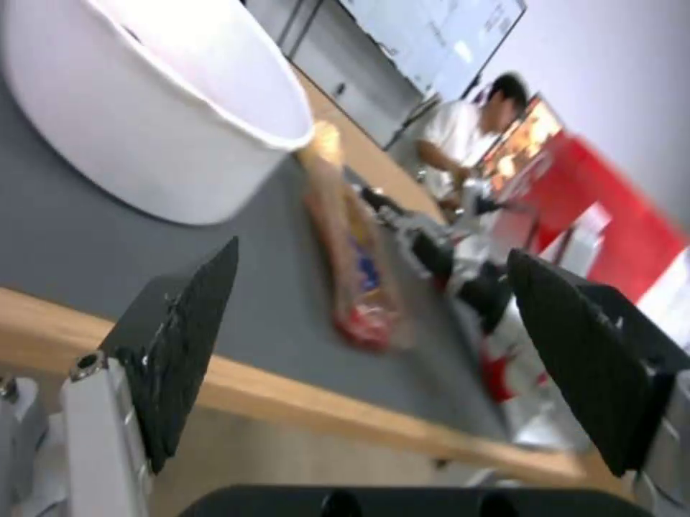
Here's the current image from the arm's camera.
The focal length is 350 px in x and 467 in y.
viewer distance to the bowl at (166, 114): 8.2 inches
depth at the surface at (353, 418): 11.6 inches
far object the surface at (141, 196) vs the surface at (644, 33): the surface at (644, 33)
larger camera distance the surface at (115, 273) or the surface at (296, 49): the surface at (296, 49)
the surface at (81, 321) range from camera: 7.5 inches
